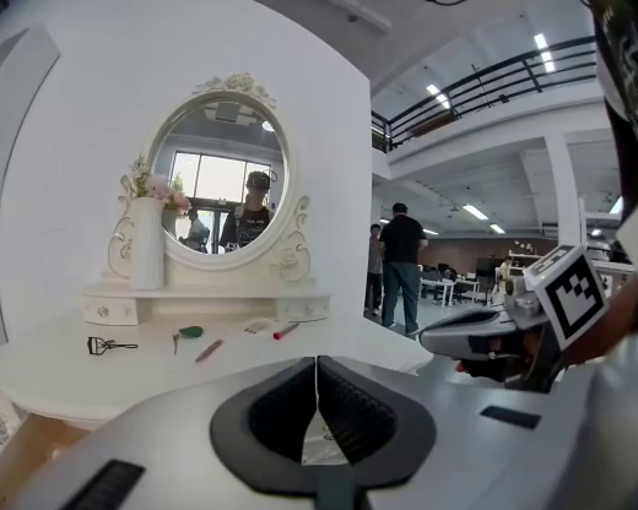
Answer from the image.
The surface at (372, 325) and the surface at (187, 318): distance in cm? A rough figure will do. Answer in JSON.
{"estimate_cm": 56}
The surface at (315, 167) and the surface at (233, 350): distance in cm? A rough figure will do. Answer in JSON.
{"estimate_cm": 66}
The surface at (367, 118) and the surface at (183, 173): distance in cm? A rough figure will do. Answer in JSON.
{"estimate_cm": 89}
What's the depth of the surface at (367, 118) in this frame in cm? A rough figure will do. Answer in JSON.
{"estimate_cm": 85}
Which of the surface at (315, 167) and the surface at (372, 325) is the camera farther from? Answer in JSON.
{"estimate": "surface at (315, 167)"}
How far away does the surface at (187, 318) sit from the point where this was shot in cm? A rough figure will do. Answer in JSON.
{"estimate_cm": 45}
Determine whether the surface at (360, 171) is located at a distance greater than 100 centimetres from the camera. Answer in JSON.
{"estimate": false}
